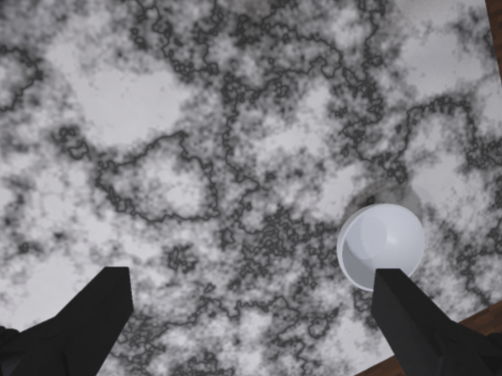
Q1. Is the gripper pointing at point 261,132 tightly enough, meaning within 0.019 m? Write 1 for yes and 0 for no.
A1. 0

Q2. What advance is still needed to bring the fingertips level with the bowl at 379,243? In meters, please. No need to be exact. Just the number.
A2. 0.26

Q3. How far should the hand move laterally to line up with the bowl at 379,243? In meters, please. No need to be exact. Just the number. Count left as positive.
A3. -0.16

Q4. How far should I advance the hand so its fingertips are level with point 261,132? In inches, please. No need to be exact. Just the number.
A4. 10

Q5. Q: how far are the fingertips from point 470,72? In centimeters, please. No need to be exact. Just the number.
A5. 41

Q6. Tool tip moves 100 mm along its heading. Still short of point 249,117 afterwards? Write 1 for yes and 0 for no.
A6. 1

